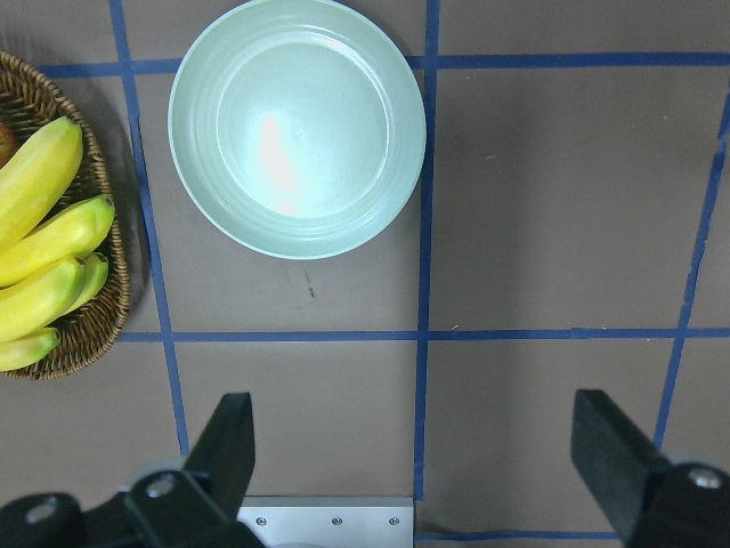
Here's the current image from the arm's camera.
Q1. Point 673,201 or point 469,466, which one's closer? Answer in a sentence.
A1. Between point 469,466 and point 673,201, the one closer to the camera is point 673,201.

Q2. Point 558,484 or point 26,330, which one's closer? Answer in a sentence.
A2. Between point 26,330 and point 558,484, the one closer to the camera is point 26,330.

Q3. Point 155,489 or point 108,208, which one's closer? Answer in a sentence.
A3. Between point 108,208 and point 155,489, the one closer to the camera is point 155,489.

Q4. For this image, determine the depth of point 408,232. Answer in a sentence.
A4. Point 408,232 has a depth from the camera of 18.1 inches.

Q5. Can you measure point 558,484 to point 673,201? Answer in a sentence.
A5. The actual distance between point 558,484 and point 673,201 is close to 12.0 inches.

